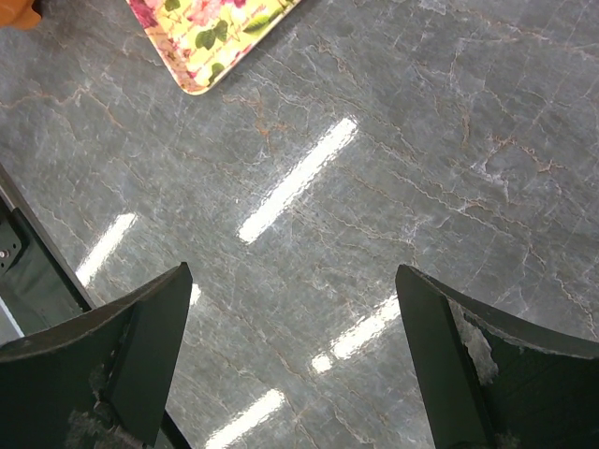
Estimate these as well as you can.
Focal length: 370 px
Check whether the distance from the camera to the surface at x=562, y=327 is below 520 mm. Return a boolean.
true

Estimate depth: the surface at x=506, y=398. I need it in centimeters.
roughly 7.3 cm

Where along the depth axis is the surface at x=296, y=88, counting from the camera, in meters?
roughly 0.306 m

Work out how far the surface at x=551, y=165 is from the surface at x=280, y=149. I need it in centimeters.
roughly 20.1 cm

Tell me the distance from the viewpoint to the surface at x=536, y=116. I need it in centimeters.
roughly 24.2 cm

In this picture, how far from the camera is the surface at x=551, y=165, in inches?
roughly 9.5 in

